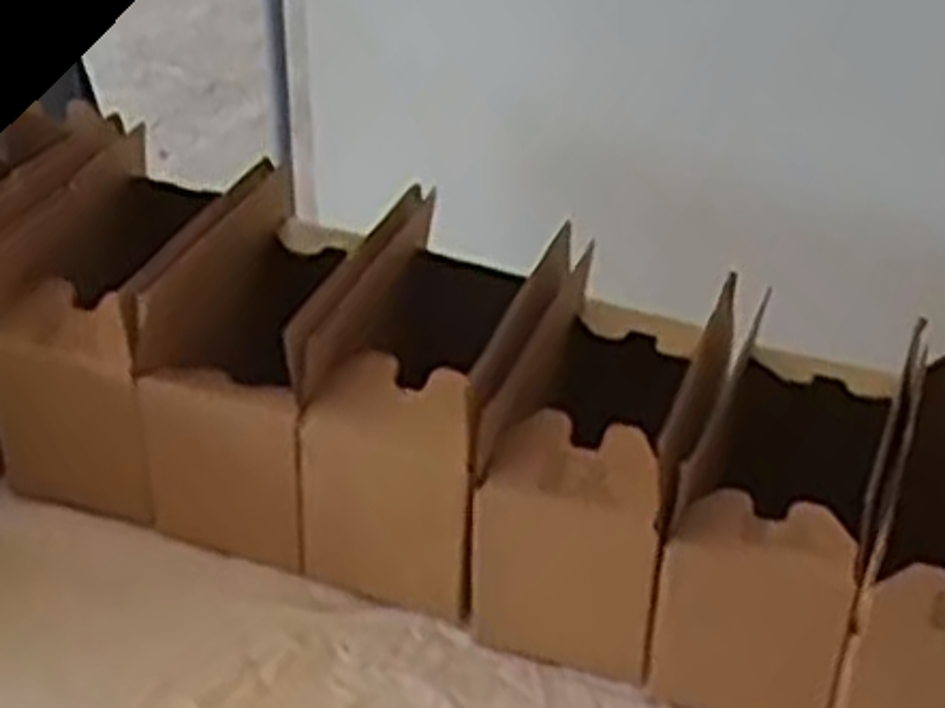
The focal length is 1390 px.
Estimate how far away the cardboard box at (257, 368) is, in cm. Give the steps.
Opposite edges: (288, 172), (168, 535)
Real span ≈ 25.5 cm
Span in pixels = √((288 - 168)² + (535 - 172)²) = 382 px
Distance = focal length · real span / span in pixels = 1390 · 25.5 / 382 = 92.8 cm
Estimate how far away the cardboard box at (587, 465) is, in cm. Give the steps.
Opposite edges: (592, 245), (486, 645)
Real span ≈ 26.2 cm
Span in pixels = √((592 - 486)² + (645 - 245)²) = 414 px
Distance = focal length · real span / span in pixels = 1390 · 26.2 / 414 = 88.0 cm
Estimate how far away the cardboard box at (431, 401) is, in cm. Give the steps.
Opposite edges: (434, 193), (317, 579)
Real span ≈ 26.4 cm
Span in pixels = √((434 - 317)² + (579 - 193)²) = 403 px
Distance = focal length · real span / span in pixels = 1390 · 26.4 / 403 = 91.1 cm
